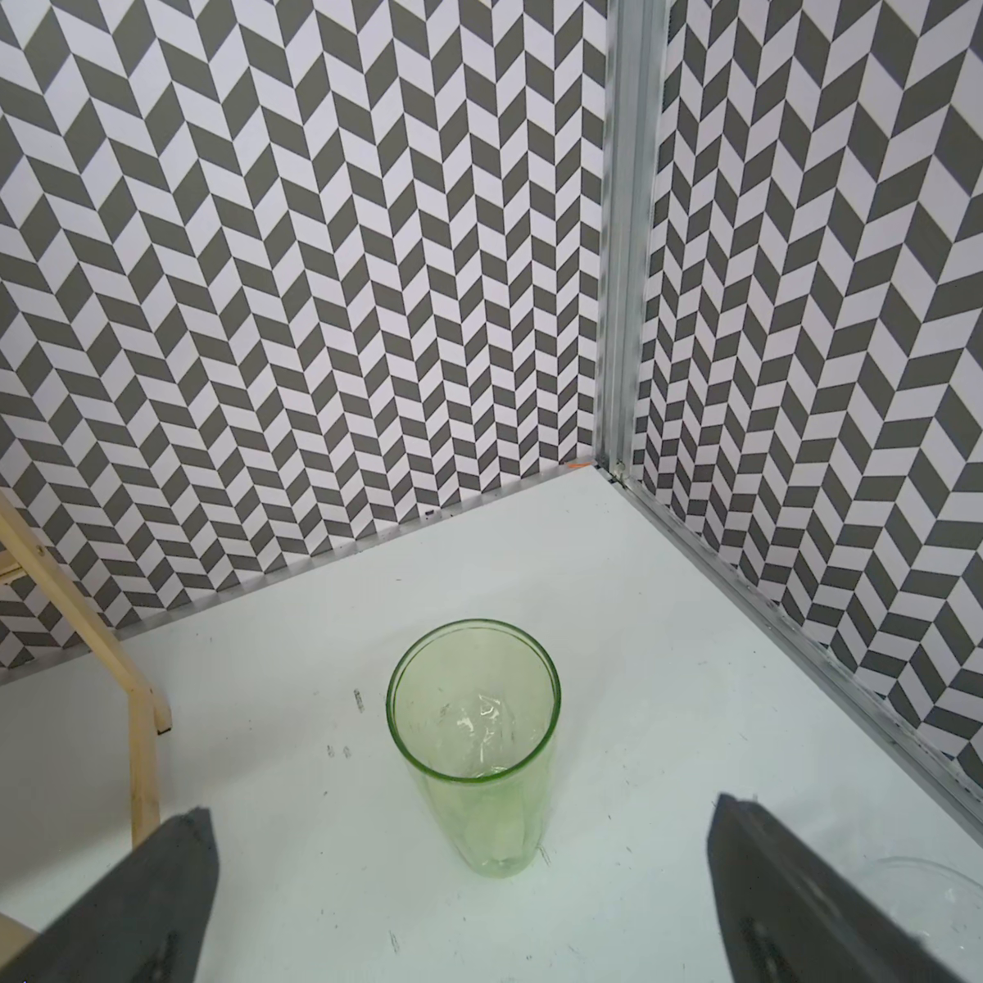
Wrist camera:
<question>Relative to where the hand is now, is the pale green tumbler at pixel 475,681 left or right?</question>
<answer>right</answer>
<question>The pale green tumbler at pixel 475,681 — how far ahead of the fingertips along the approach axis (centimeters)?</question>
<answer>17.7 centimeters</answer>
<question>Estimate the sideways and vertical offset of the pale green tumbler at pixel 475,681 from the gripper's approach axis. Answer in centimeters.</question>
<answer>right: 2.5 centimeters, down: 12.8 centimeters</answer>
